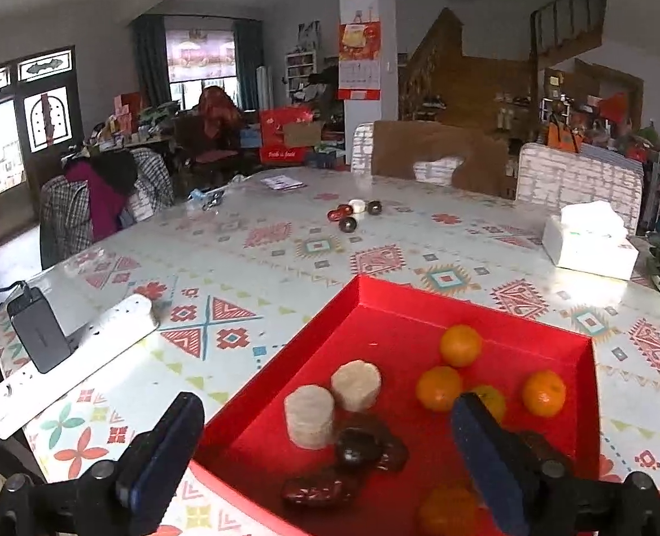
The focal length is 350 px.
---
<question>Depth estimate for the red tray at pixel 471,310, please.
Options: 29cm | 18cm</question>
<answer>29cm</answer>
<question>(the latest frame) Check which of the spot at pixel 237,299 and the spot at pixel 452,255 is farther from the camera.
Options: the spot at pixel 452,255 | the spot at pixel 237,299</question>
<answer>the spot at pixel 452,255</answer>
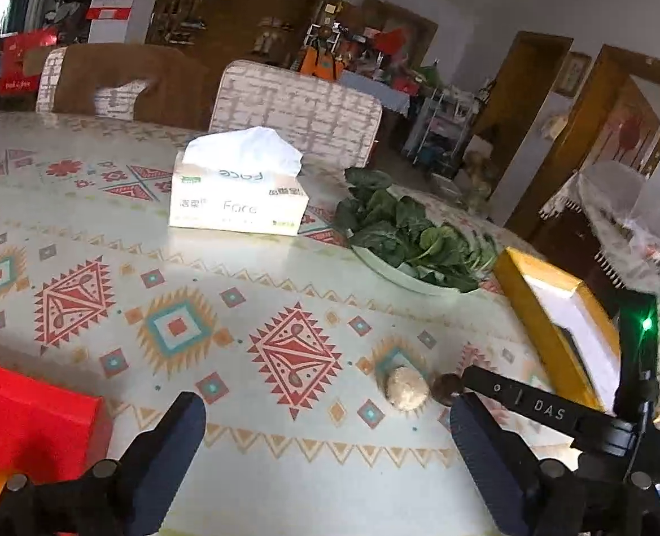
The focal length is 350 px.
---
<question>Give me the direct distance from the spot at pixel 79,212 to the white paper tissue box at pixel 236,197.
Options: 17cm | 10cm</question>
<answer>17cm</answer>
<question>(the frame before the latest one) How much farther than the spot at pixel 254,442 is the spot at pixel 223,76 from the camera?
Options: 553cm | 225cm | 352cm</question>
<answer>553cm</answer>
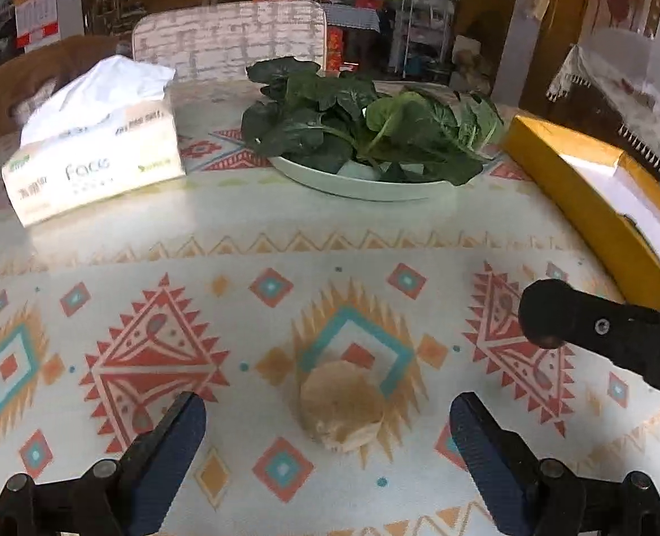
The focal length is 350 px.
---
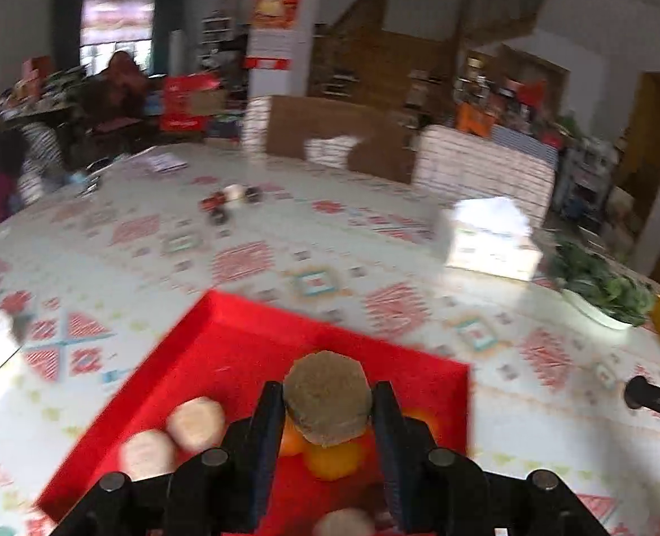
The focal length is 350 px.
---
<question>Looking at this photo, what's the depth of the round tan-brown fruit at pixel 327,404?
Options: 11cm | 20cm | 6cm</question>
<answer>11cm</answer>
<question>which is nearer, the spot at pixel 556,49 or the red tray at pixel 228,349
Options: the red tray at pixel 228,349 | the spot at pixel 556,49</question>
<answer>the red tray at pixel 228,349</answer>
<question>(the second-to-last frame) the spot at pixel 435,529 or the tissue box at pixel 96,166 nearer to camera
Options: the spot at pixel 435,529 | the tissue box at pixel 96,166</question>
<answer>the spot at pixel 435,529</answer>
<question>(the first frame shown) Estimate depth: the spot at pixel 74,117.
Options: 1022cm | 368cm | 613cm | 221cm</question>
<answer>368cm</answer>
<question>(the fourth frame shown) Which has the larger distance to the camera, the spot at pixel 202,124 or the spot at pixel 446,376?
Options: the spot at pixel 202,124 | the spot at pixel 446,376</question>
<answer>the spot at pixel 202,124</answer>
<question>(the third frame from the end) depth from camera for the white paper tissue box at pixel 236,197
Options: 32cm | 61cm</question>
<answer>32cm</answer>
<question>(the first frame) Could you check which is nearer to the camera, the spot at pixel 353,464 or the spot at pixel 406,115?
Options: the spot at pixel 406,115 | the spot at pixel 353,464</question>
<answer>the spot at pixel 353,464</answer>
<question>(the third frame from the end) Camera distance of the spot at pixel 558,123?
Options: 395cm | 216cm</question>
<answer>216cm</answer>
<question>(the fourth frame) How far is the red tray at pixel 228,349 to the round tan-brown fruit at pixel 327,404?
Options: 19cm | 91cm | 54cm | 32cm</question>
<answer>19cm</answer>
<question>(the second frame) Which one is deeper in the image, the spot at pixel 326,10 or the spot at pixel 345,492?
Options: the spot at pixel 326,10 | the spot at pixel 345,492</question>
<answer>the spot at pixel 326,10</answer>
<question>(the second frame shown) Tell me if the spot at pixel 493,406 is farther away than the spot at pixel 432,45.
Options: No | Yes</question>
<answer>No</answer>
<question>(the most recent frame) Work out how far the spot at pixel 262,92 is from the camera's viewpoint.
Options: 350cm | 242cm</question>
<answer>242cm</answer>
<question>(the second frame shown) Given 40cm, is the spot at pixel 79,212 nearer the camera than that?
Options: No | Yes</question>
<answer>Yes</answer>
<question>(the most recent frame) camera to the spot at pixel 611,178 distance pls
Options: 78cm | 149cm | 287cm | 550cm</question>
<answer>287cm</answer>
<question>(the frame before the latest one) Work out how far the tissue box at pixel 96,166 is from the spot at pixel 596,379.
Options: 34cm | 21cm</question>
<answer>34cm</answer>
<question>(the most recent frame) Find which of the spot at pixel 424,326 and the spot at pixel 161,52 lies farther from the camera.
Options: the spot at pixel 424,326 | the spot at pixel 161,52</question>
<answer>the spot at pixel 161,52</answer>
